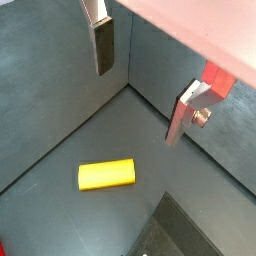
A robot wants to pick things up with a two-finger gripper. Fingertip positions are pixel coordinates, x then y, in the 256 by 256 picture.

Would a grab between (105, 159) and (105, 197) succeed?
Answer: Yes

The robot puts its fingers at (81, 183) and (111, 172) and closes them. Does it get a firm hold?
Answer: No

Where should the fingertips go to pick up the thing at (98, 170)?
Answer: [[106, 159], [108, 195]]

